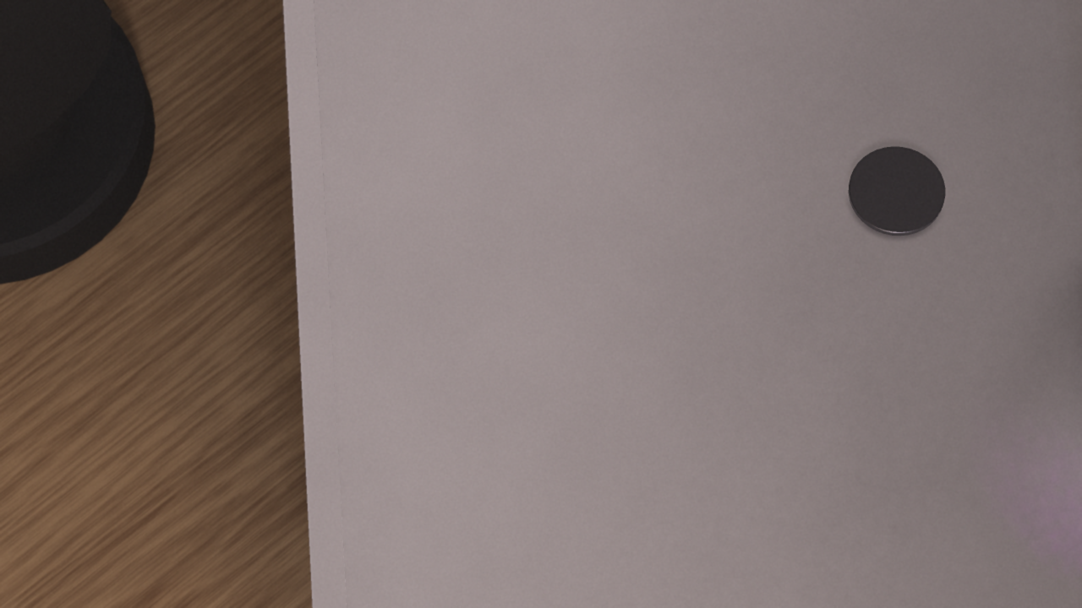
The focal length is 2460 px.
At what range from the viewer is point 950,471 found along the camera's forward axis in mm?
614

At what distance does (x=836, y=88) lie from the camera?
2.153ft

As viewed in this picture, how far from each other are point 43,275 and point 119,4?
137 millimetres

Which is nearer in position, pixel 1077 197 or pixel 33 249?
pixel 1077 197

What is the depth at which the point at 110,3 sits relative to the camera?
3.689 feet

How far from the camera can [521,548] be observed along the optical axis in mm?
608

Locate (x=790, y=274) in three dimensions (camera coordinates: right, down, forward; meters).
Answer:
(0.064, -0.008, 0.635)

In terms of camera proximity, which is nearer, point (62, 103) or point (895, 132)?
point (895, 132)

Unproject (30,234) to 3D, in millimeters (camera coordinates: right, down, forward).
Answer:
(-216, -29, 1041)

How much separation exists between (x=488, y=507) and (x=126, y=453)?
45.7 cm

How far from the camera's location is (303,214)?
64.4 cm

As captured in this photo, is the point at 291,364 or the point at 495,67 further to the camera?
the point at 291,364

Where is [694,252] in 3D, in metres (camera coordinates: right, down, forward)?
(0.040, -0.013, 0.638)

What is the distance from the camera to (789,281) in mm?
635

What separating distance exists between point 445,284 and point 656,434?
0.068 m

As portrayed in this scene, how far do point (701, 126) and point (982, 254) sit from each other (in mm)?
81

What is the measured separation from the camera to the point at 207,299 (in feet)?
3.498

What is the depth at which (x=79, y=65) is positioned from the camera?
0.972 m

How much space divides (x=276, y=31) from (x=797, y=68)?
0.499 metres

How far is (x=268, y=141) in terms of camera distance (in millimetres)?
1096

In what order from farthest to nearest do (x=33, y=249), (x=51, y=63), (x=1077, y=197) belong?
1. (x=33, y=249)
2. (x=51, y=63)
3. (x=1077, y=197)

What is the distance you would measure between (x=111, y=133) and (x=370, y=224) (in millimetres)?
442

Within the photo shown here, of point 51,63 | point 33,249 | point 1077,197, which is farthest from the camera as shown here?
point 33,249
